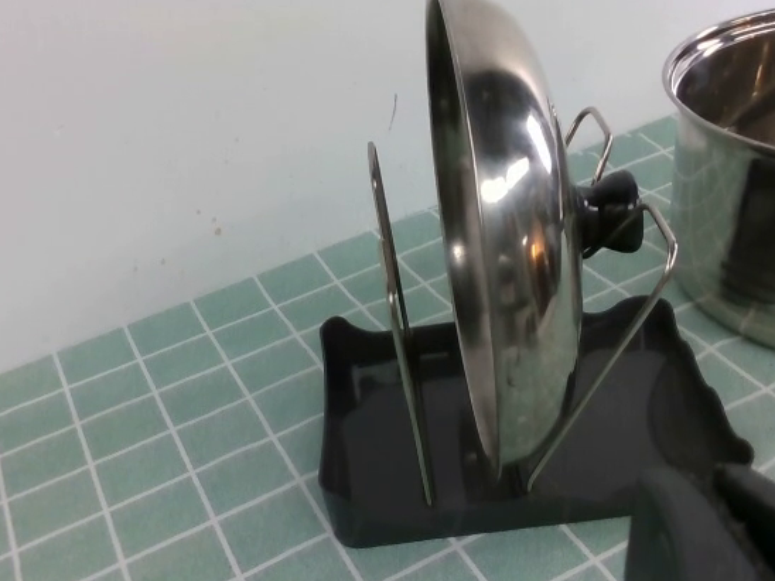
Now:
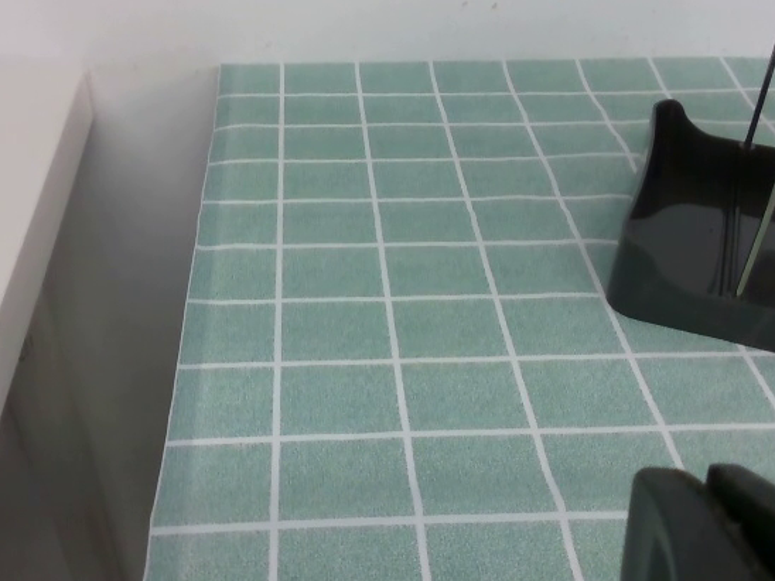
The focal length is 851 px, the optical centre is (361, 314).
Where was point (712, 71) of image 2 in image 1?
[369, 246]
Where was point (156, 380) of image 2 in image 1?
out of view
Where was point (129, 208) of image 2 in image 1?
out of view
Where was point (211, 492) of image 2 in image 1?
out of view
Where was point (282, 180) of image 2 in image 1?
[10, 524]
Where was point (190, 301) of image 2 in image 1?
out of view
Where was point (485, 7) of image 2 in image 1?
[155, 266]
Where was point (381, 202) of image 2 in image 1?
[112, 511]
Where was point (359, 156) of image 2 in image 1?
[81, 463]
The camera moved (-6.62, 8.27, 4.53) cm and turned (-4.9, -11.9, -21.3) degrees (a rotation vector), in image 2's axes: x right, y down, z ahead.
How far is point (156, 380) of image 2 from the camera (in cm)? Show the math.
In image 1: out of view, so can't triangulate
Depth by eye ≈ 69.6 cm
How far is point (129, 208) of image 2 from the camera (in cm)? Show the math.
In image 1: out of view, so can't triangulate
Depth by eye ≈ 58.6 cm
